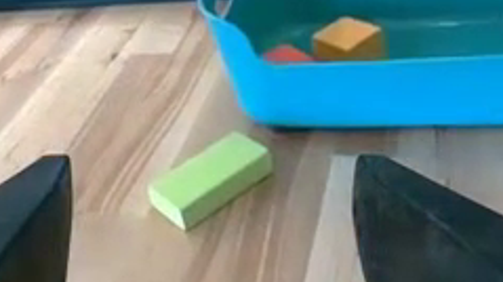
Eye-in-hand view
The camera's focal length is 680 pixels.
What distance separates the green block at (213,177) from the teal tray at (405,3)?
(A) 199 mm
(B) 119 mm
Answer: (A)
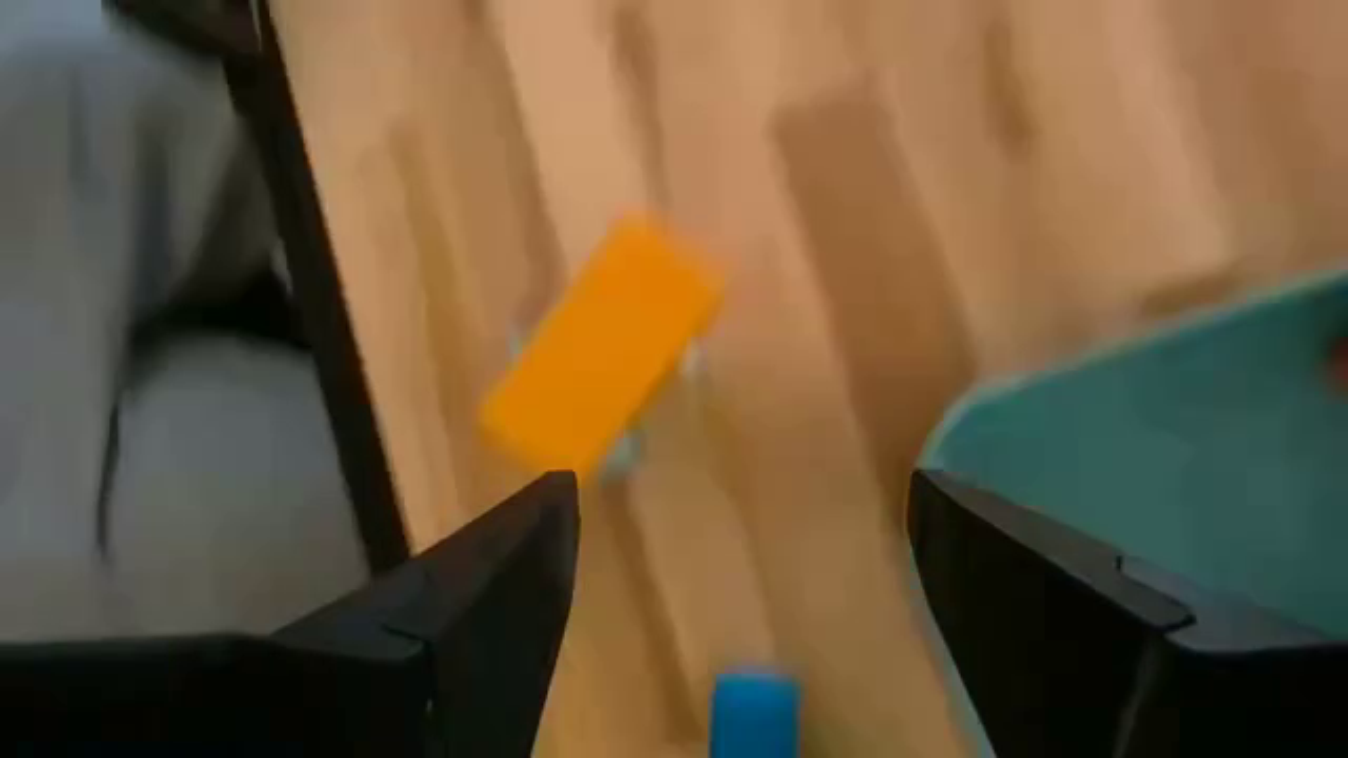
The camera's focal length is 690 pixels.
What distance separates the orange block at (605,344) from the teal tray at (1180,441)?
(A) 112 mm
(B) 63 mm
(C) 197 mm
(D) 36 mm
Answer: (C)
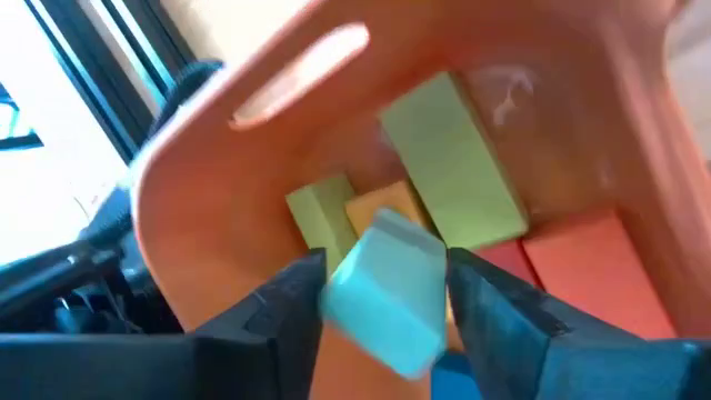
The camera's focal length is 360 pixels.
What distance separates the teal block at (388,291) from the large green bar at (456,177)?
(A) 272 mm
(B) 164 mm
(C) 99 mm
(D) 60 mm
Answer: (D)
